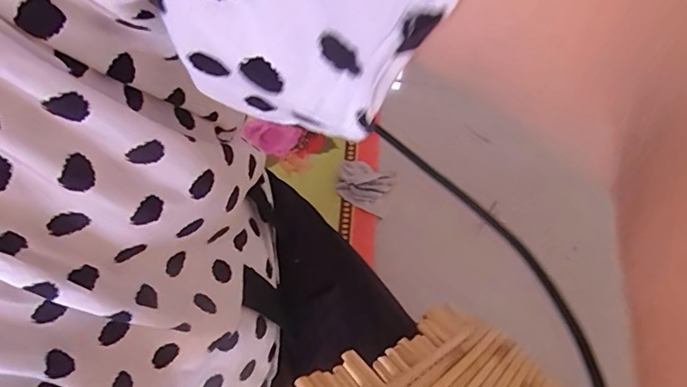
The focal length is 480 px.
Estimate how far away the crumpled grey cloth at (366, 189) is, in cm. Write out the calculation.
Edges: (336, 176), (390, 194)
Physical span ≈ 10.0 cm
Apparent span = √((390 - 336)² + (194 - 176)²) = 57 px
Distance from the camera = focal length × physical span / apparent span = 480 × 10.0 / 57 = 84.2 cm
